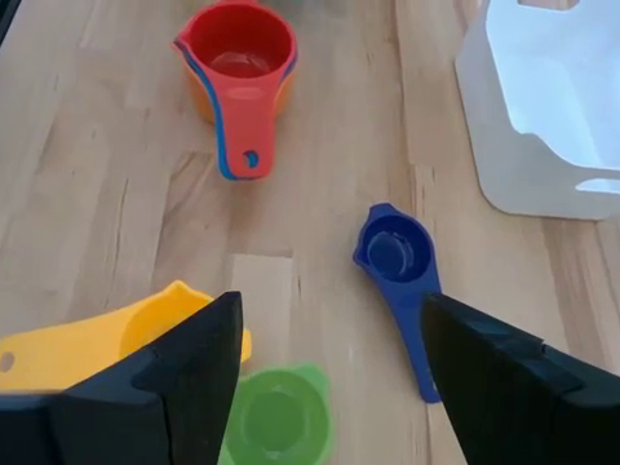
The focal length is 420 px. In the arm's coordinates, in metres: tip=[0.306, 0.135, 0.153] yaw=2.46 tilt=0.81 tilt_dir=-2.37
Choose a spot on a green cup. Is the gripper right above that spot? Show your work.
Green cup: pixel (274, 413)
Spot straight below the gripper: (283, 373)
Offset right in the image ≈ -0.004 m
Offset up in the image ≈ -0.022 m
Image right, in the arm's axes = (cos(yaw), sin(yaw)) = (cos(2.46), sin(2.46)) = (-0.777, 0.630)
Image up, in the arm's axes = (-sin(yaw), cos(yaw)) = (-0.630, -0.777)
Move = offset right * image right + offset up * image up = -0.004 * (-0.777, 0.630) + (-0.022) * (-0.630, -0.777) = (0.017, 0.015) m
Goal = tip + move = (0.306, 0.135) + (0.017, 0.015) = (0.323, 0.150) m
Distance to move = sqrt(0.017^2 + 0.015^2) = 0.023 m
Lined up (within 0.02 m)? 0.023 >= 0.02, so no
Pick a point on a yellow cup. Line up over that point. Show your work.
Yellow cup: pixel (100, 348)
Spot straight below the gripper: (283, 373)
Offset right in the image ≈ -0.101 m
Offset up in the image ≈ 0.009 m
Image right, in the arm's axes = (cos(yaw), sin(yaw)) = (cos(2.46), sin(2.46)) = (-0.777, 0.630)
Image up, in the arm's axes = (-sin(yaw), cos(yaw)) = (-0.630, -0.777)
Move = offset right * image right + offset up * image up = -0.101 * (-0.777, 0.630) + 0.009 * (-0.630, -0.777) = (0.073, -0.071) m
Goal = tip + move = (0.306, 0.135) + (0.073, -0.071) = (0.379, 0.064) m
Distance to move = sqrt(0.073^2 + (-0.071)^2) = 0.102 m
Lined up to begin with (within 0.02 m)? 0.102 >= 0.02, so no
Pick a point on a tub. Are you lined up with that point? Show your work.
Tub: pixel (519, 142)
Spot straight below the gripper: (283, 373)
Offset right in the image ≈ 0.161 m
Offset up in the image ≈ 0.155 m
Image right, in the arm's axes = (cos(yaw), sin(yaw)) = (cos(2.46), sin(2.46)) = (-0.777, 0.630)
Image up, in the arm's axes = (-sin(yaw), cos(yaw)) = (-0.630, -0.777)
Move = offset right * image right + offset up * image up = 0.161 * (-0.777, 0.630) + 0.155 * (-0.630, -0.777) = (-0.223, -0.019) m
Goal = tip + move = (0.306, 0.135) + (-0.223, -0.019) = (0.083, 0.116) m
Distance to move = sqrt((-0.223)^2 + (-0.019)^2) = 0.224 m
Lined up (within 0.02 m)? 0.224 >= 0.02, so no
